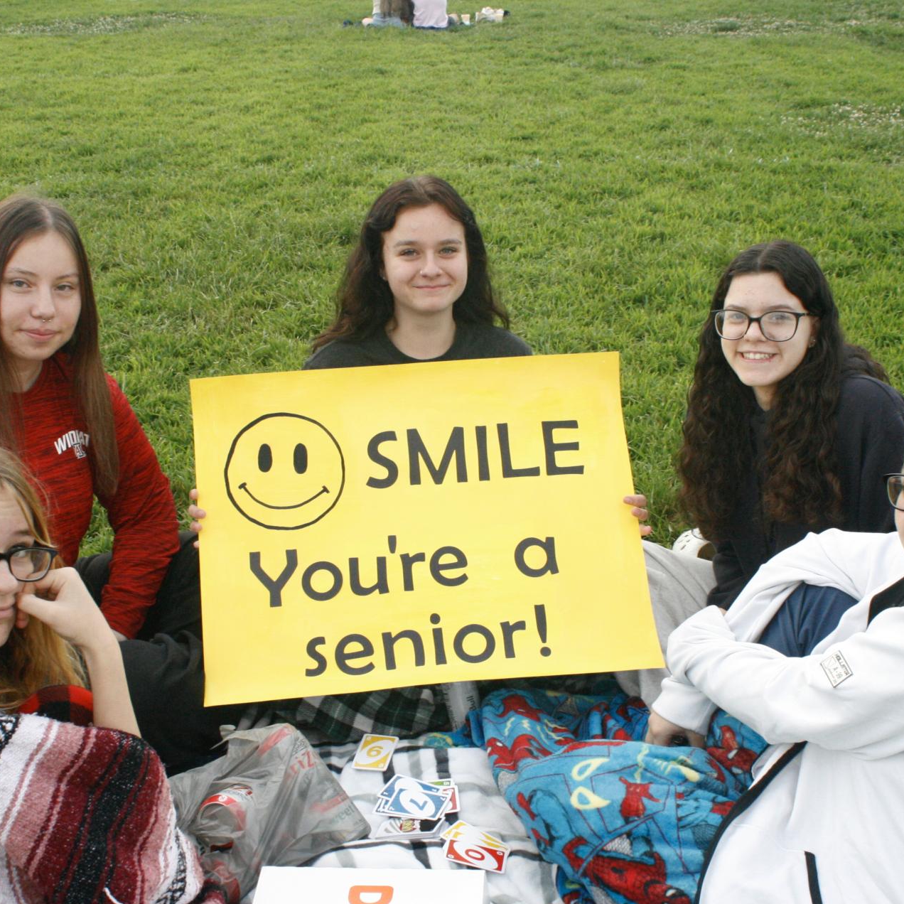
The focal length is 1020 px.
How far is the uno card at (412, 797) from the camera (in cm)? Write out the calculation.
Edges: (381, 791), (447, 809)
Actual size: about 20.2 cm
Size in the image = sqrt((447 - 381)^2 + (809 - 791)^2) = 68 px
Distance = focal length * actual size / size in the image = 1020 * 20.2 / 68 = 303.0 cm
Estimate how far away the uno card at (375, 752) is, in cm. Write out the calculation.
Edges: (381, 735), (367, 770)
Actual size: about 12.2 cm
Size in the image = sqrt((381 - 367)^2 + (770 - 735)^2) = 38 px
Distance = focal length * actual size / size in the image = 1020 * 12.2 / 38 = 327.5 cm
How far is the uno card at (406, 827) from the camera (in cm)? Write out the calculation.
Edges: (371, 833), (440, 833)
Actual size: about 19.9 cm
Size in the image = 440 - 371 = 69 px
Distance = focal length * actual size / size in the image = 1020 * 19.9 / 69 = 294.2 cm
